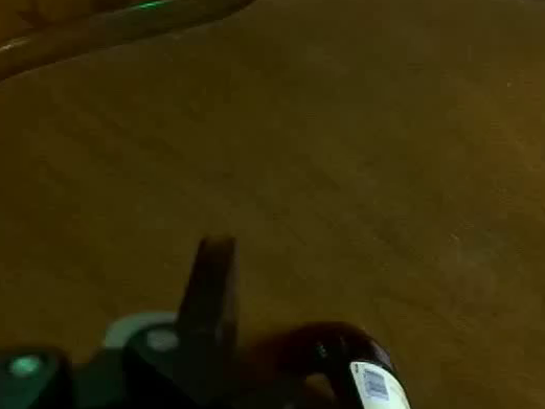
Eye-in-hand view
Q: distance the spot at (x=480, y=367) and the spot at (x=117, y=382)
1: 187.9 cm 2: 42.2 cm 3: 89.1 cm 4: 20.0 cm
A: 2
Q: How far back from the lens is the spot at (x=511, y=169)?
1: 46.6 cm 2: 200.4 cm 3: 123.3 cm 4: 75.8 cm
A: 1
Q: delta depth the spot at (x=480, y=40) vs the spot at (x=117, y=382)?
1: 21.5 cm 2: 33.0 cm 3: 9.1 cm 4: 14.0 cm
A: 2
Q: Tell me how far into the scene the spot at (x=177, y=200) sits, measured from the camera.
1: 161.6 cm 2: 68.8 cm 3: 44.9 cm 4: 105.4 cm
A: 3
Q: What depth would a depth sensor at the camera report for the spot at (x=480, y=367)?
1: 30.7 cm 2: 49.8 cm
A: 2
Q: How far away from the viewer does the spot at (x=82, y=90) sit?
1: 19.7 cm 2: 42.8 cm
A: 2
